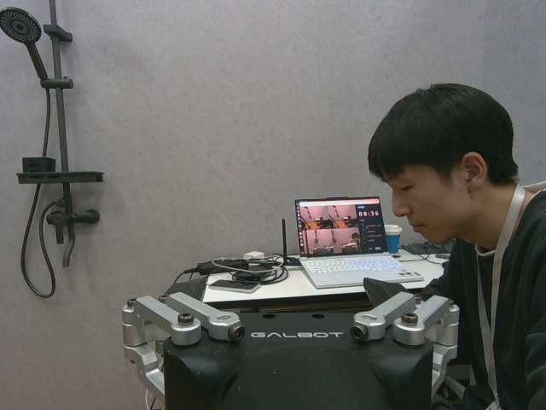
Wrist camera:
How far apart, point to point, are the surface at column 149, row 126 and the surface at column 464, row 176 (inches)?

Somewhere around 48.1 inches.

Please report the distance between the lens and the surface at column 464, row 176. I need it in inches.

It's roughly 20.3 inches from the lens.

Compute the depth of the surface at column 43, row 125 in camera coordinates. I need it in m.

The depth is 1.347 meters.

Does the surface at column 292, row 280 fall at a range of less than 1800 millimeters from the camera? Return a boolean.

True

